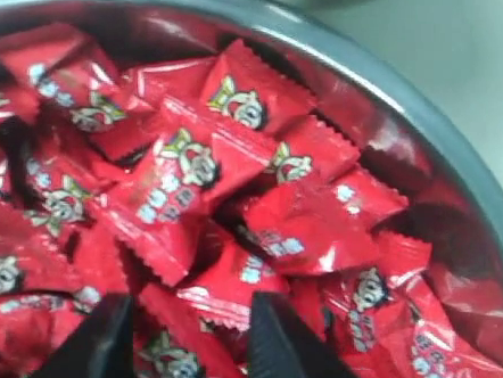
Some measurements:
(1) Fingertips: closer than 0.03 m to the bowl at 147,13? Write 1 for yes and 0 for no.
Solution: 0
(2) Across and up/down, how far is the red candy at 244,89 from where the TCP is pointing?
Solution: 0.013 m to the right and 0.045 m up, roughly.
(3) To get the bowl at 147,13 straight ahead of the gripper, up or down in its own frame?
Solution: In the tool frame, the vertical direction toward the bowl at 147,13 is up.
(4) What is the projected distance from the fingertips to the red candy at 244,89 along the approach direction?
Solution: Around 0.038 m to go.
